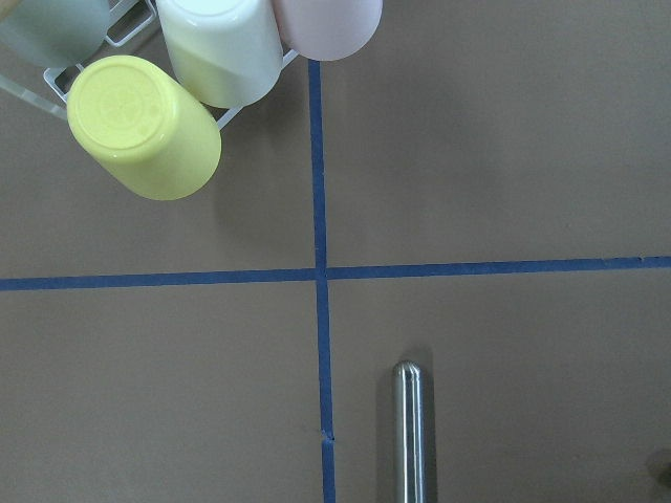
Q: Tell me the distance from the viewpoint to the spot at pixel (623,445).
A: The spot at pixel (623,445) appears at a camera distance of 0.401 metres.
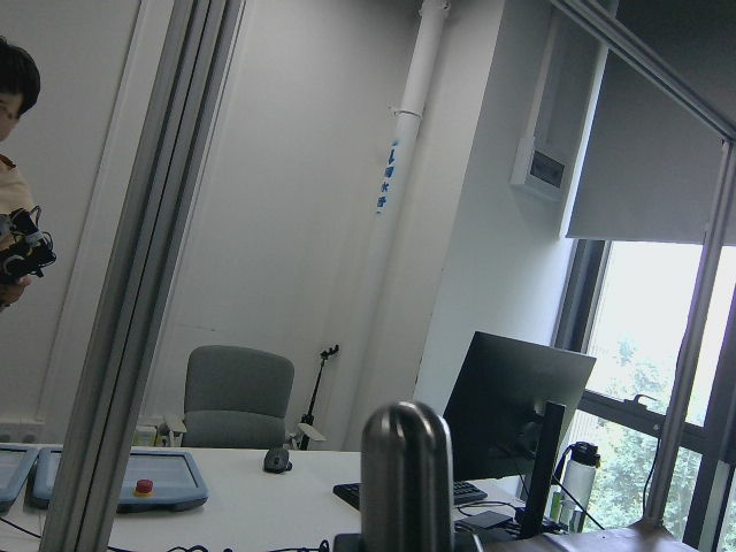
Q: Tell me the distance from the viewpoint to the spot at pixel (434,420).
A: The spot at pixel (434,420) appears at a camera distance of 0.130 metres.
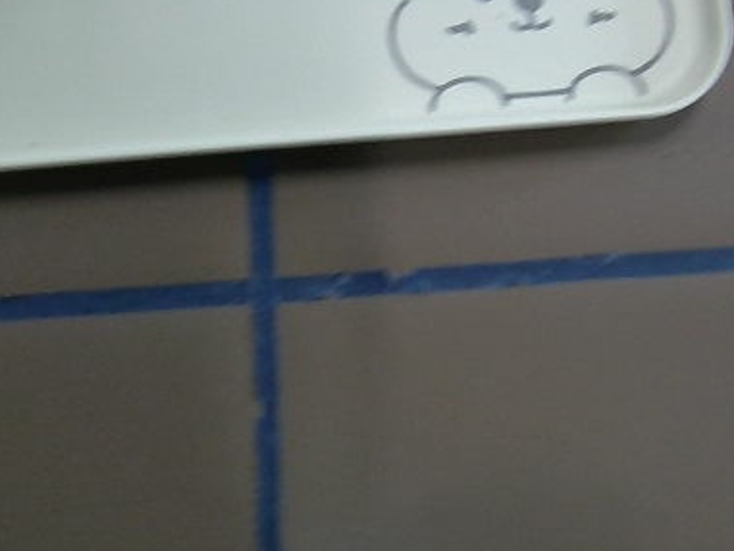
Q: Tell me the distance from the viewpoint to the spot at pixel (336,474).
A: The spot at pixel (336,474) appears at a camera distance of 0.339 metres.
